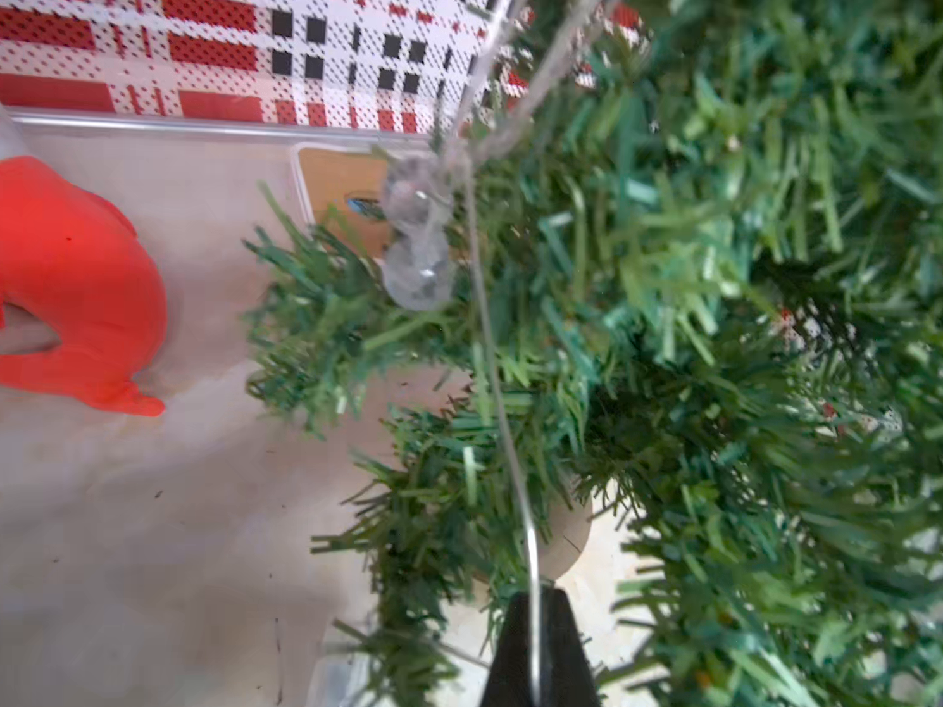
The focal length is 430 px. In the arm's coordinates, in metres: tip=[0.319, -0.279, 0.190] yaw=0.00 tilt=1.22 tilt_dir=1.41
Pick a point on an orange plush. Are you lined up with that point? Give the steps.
Orange plush: pixel (62, 227)
Spot straight below the gripper: (390, 701)
Offset right in the image ≈ -0.213 m
Offset up in the image ≈ 0.169 m
Image right, in the arm's axes = (cos(yaw), sin(yaw)) = (cos(0.00), sin(0.00)) = (1.000, 0.000)
Image up, in the arm's axes = (-sin(yaw), cos(yaw)) = (0.000, 1.000)
Move = offset right · image right + offset up · image up = -0.213 · (1.000, 0.000) + 0.169 · (0.000, 1.000) = (-0.213, 0.169) m
Goal = tip + move = (0.319, -0.279) + (-0.213, 0.169) = (0.106, -0.110) m
Distance to move = √((-0.213)² + 0.169²) = 0.272 m
Lined up (within 0.02 m)? 0.272 ≥ 0.02, so no
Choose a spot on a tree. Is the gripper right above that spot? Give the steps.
Tree: pixel (814, 159)
Spot straight below the gripper: (390, 701)
Offset right in the image ≈ 0.018 m
Offset up in the image ≈ 0.056 m
Image right, in the arm's axes = (cos(yaw), sin(yaw)) = (cos(0.00), sin(0.00)) = (1.000, 0.000)
Image up, in the arm's axes = (-sin(yaw), cos(yaw)) = (0.000, 1.000)
Move = offset right · image right + offset up · image up = 0.018 · (1.000, 0.000) + 0.056 · (0.000, 1.000) = (0.018, 0.056) m
Goal = tip + move = (0.319, -0.279) + (0.018, 0.056) = (0.337, -0.223) m
Distance to move = √(0.018² + 0.056²) = 0.059 m
Lined up (within 0.02 m)? 0.059 ≥ 0.02, so no
